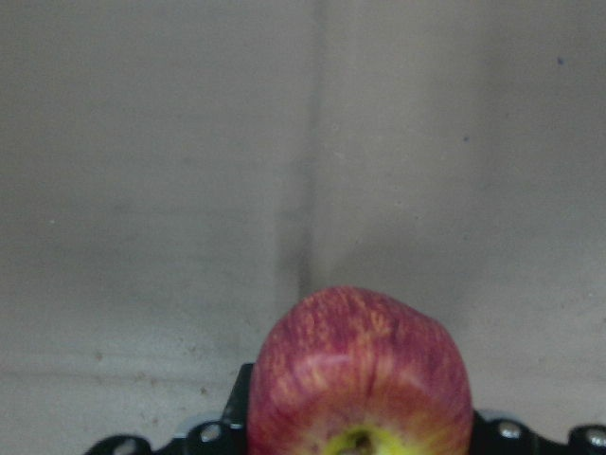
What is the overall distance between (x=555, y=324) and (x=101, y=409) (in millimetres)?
204

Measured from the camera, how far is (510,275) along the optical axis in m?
0.19

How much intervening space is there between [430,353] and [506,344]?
89mm

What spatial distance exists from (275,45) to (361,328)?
0.12 m

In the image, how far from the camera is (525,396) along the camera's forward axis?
0.643 feet

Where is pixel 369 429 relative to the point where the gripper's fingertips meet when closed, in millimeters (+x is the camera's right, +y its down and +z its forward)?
(6, -4, -40)

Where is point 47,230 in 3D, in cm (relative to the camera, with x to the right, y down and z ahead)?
(-11.0, 0.3, 18.4)

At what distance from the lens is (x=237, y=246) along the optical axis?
0.611ft

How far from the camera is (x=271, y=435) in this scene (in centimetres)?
10.8

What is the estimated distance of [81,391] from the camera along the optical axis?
0.631 feet

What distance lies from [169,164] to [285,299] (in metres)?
0.07

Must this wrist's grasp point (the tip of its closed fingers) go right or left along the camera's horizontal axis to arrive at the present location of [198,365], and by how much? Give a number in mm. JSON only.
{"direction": "left", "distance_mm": 59}

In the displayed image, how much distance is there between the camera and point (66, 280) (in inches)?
7.36

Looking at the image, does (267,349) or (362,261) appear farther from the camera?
(362,261)

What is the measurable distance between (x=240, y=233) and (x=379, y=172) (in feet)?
0.21

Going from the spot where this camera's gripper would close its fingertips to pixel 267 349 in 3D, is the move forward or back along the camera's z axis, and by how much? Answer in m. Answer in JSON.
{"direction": "back", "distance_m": 0.024}

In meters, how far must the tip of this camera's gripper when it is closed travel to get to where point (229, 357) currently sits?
0.06

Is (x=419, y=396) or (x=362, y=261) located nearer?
(x=419, y=396)

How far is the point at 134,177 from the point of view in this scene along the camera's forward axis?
182mm

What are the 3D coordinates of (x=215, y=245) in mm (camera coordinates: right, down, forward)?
(-40, 9, 186)

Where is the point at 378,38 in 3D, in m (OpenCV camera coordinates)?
(0.028, -0.076, 0.178)

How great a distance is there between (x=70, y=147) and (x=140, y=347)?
9.0 centimetres

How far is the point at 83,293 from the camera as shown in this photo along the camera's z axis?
7.38 inches

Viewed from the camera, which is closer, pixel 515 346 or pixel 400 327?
pixel 400 327

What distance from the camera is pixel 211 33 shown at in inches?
6.94
